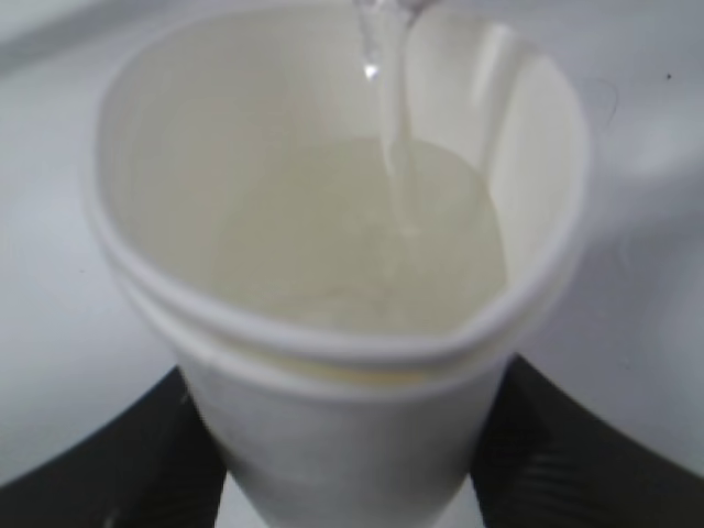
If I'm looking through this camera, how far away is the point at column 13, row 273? Approximately 25.7cm
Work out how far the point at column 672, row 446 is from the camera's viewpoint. Approximately 15.1cm
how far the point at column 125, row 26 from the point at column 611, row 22 Approximately 29.6cm
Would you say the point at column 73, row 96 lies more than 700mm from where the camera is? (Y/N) N
